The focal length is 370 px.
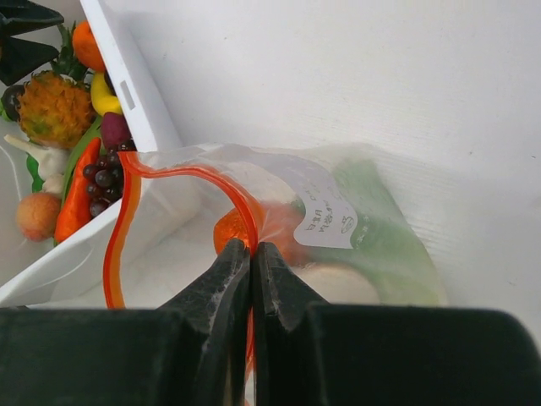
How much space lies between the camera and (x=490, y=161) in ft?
1.174

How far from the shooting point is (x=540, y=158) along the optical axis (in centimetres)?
34.3

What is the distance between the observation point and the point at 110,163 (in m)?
0.433

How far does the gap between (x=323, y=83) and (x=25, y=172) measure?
48.9 cm

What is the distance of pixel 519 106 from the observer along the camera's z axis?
35.9 cm

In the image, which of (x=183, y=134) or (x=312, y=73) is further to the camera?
(x=183, y=134)

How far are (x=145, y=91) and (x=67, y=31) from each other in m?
0.258

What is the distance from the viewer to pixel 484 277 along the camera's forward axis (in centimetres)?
33.9

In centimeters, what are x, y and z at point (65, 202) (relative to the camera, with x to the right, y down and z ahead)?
(-26.4, -0.1, 45.8)

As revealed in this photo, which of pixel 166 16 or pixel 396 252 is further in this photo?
pixel 166 16

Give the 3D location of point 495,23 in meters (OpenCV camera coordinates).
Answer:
(0.234, -0.187, 0.383)

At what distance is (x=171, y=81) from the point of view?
1.741 feet

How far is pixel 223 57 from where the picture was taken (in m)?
0.505

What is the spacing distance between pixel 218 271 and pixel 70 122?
1.657 feet

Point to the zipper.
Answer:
(123, 211)

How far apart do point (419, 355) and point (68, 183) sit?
21.36 inches

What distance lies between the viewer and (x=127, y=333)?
0.109 ft
